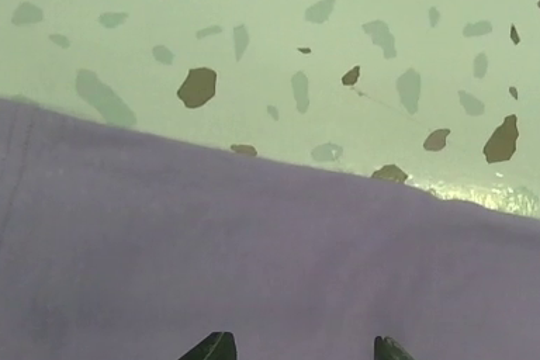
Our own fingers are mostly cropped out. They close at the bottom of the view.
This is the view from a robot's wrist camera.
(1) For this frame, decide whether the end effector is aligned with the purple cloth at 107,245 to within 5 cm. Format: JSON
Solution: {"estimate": false}
